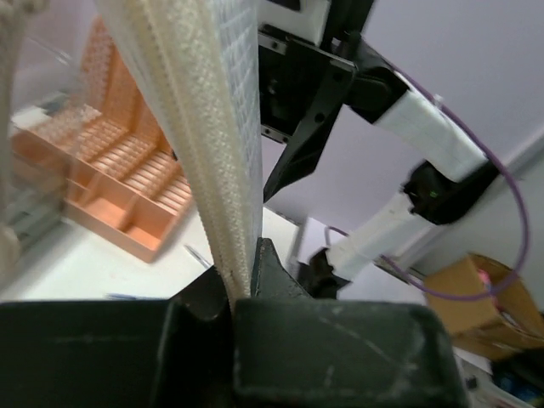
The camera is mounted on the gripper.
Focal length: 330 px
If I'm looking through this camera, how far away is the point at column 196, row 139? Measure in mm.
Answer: 71 mm
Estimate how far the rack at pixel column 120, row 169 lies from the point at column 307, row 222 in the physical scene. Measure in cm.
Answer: 50.8 cm
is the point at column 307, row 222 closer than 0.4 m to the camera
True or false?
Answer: false
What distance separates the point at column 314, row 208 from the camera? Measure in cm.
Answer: 95.5 cm
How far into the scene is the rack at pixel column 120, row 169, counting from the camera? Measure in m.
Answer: 0.732 m
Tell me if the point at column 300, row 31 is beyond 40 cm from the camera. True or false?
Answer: false
